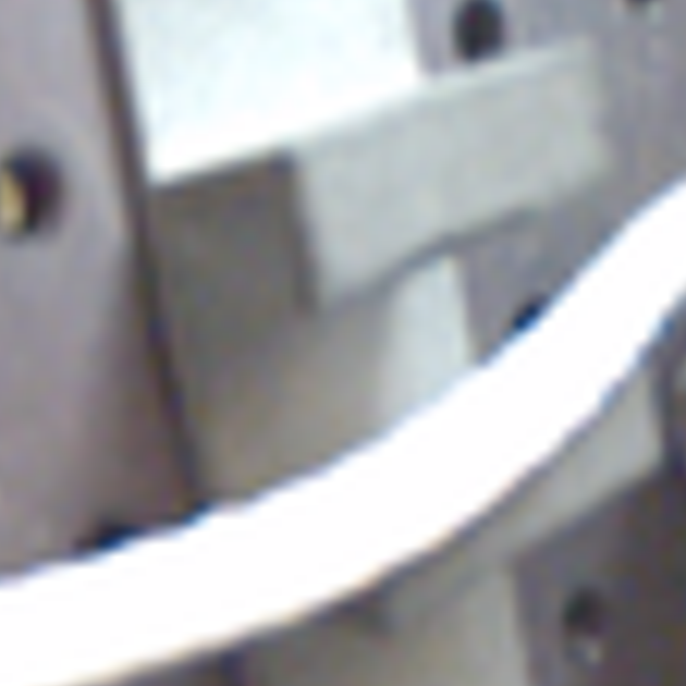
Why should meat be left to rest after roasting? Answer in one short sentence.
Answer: Resting helps the meat keep its juices when it's cut.
From the camera, how far is the spot at pixel [618, 18]?
Answer: roughly 139 mm
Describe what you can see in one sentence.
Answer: A bright white cable-like strip curves across a blurry close-up of grey panels with dark holes and pale grey bracket-like pieces.
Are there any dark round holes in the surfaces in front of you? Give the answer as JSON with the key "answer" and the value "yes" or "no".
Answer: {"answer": "yes"}
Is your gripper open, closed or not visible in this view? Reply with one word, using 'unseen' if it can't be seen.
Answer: Unseen
